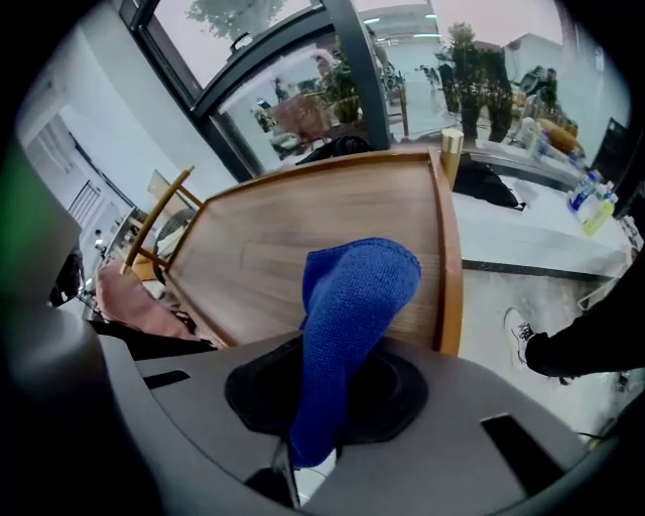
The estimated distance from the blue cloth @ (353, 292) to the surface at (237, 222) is 29.7 centimeters.
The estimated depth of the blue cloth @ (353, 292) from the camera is 5.5 centimeters.
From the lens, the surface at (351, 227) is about 15.6 centimeters away.
